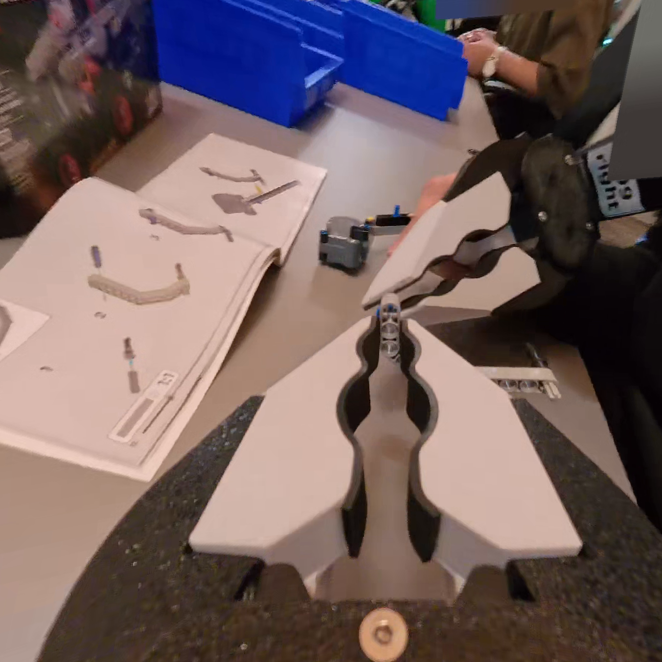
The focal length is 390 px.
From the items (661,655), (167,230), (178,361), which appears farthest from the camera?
(167,230)

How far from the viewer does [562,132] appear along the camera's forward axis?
1.15 metres

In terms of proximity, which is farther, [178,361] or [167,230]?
[167,230]

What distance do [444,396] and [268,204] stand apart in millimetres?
331

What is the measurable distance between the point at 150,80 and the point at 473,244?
37.7cm

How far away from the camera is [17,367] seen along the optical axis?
22.0 centimetres

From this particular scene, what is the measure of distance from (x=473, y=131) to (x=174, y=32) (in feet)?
1.71

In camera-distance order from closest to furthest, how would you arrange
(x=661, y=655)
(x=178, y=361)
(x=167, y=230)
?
1. (x=661, y=655)
2. (x=178, y=361)
3. (x=167, y=230)

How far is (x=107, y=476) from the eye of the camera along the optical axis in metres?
0.19

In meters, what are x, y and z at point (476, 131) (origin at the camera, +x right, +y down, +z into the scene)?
(0.286, -0.382, 0.766)

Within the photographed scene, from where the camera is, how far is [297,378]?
0.342 ft

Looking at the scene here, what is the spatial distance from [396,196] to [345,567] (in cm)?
40.0

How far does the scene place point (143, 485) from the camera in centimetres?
18.7

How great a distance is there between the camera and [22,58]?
0.27m

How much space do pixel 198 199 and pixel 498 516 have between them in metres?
0.36

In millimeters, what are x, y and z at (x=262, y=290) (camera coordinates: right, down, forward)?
(-47, -28, 301)

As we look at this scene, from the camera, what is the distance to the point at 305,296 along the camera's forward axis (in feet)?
1.00

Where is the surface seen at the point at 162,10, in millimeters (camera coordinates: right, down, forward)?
(-174, -341, 489)

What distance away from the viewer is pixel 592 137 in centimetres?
110.7

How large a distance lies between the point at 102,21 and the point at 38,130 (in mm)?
116

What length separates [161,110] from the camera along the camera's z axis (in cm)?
47.5
